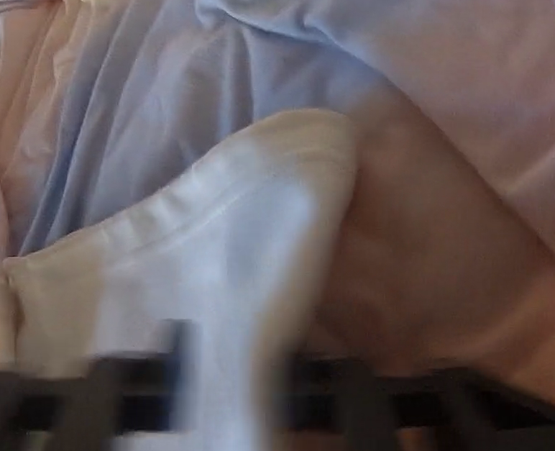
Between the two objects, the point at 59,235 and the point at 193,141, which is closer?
the point at 193,141

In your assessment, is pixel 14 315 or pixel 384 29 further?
pixel 14 315

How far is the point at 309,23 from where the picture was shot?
18.8 centimetres

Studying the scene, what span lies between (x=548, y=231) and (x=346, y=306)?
0.065 m

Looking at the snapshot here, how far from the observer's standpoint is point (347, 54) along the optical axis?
180 millimetres

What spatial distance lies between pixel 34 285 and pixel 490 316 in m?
0.198

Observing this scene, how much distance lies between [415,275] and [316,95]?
0.246 ft

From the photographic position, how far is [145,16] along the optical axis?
0.910 feet

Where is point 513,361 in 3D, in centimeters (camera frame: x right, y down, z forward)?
(6.0, 3.4, 12.3)

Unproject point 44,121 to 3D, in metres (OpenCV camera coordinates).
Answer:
(-0.150, -0.067, 0.320)

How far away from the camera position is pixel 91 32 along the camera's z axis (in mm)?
305

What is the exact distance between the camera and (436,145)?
0.495ft

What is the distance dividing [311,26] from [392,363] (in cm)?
12.0

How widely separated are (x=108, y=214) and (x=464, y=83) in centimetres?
17.7

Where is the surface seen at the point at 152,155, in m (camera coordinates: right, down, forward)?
(-0.056, -0.031, 0.235)

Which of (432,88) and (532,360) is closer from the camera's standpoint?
(532,360)

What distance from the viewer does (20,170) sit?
326 millimetres

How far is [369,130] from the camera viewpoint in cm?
16.8

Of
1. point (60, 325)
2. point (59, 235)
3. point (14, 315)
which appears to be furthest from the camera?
point (59, 235)

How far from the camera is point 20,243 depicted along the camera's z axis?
0.314 m

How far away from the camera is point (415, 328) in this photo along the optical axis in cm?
14.6

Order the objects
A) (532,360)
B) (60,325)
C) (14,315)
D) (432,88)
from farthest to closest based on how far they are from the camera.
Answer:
1. (14,315)
2. (60,325)
3. (432,88)
4. (532,360)
